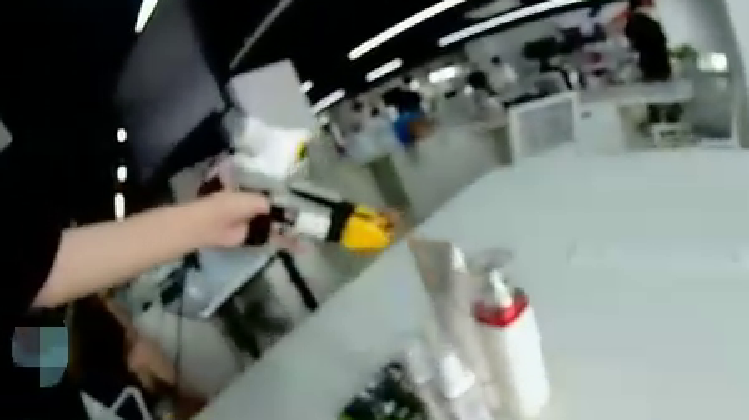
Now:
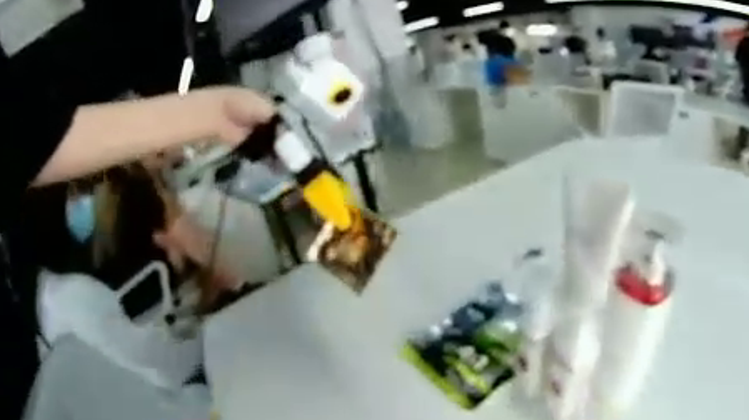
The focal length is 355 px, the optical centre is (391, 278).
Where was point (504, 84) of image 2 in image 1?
[414, 140]
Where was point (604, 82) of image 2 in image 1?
[505, 110]
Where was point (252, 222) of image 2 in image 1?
[206, 336]
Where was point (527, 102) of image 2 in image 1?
[441, 151]
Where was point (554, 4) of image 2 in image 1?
[448, 45]
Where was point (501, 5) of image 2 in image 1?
[400, 61]
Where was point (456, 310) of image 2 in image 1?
[378, 374]
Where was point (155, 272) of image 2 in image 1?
[131, 396]
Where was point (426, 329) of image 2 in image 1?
[356, 396]
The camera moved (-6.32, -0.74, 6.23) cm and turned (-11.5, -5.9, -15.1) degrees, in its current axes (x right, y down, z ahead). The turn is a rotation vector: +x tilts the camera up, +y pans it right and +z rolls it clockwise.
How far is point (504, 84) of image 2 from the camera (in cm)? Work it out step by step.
In image 1: (414, 140)
Lens distortion: too large to triangulate
Depth ≈ 253.4 cm
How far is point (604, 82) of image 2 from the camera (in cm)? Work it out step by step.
In image 1: (505, 110)
Lens distortion: too large to triangulate
Depth ≈ 194.0 cm
